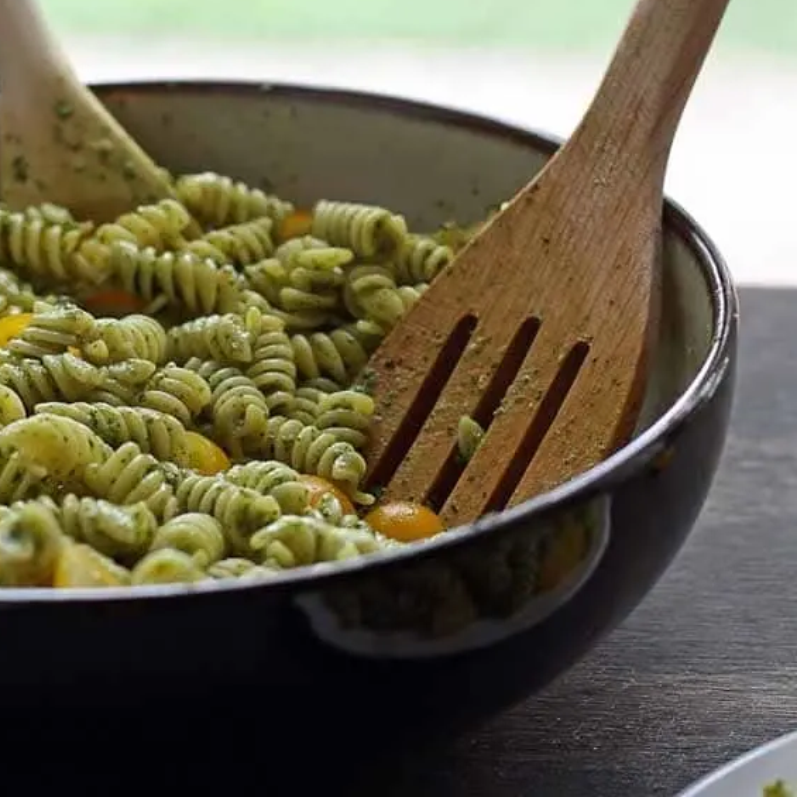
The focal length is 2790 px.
the yellow cherry tomato near (404, 521) → the spot at pixel (28, 246) length: 13.8 cm
the slotted spoon head near (521, 356) range from camera: 68.4 cm
distance between the spot at pixel (131, 270) and the slotted spoon head near (521, 356): 10.6 cm
